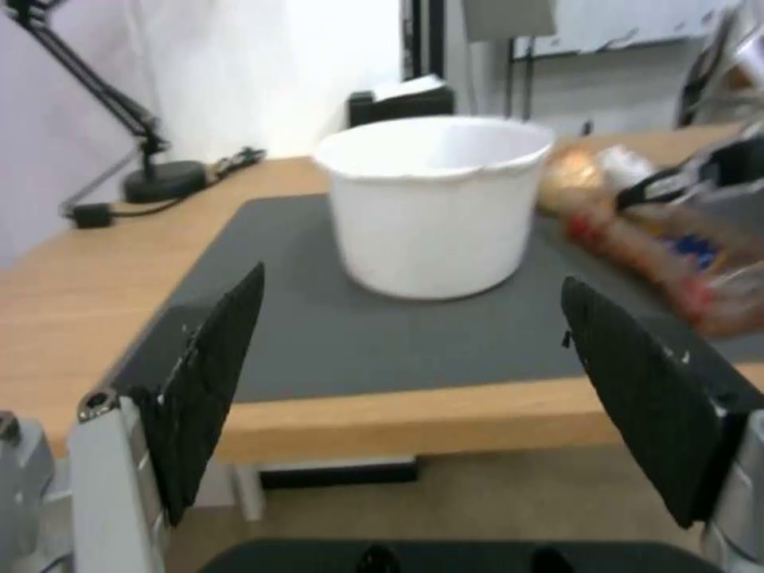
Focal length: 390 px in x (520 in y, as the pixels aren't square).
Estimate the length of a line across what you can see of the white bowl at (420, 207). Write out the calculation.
True size ~ 18.4 cm
Edge pixels: (331, 207), (532, 207)
Size in the image = 532 - 331 = 201 px
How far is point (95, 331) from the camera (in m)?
0.373
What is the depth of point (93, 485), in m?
0.061
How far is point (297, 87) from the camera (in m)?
0.843
